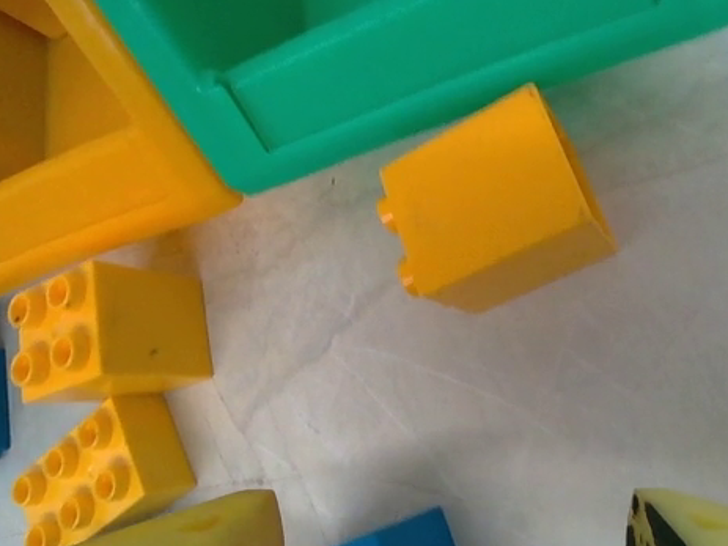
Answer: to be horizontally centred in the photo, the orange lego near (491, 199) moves left.
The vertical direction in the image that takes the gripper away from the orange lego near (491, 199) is down.
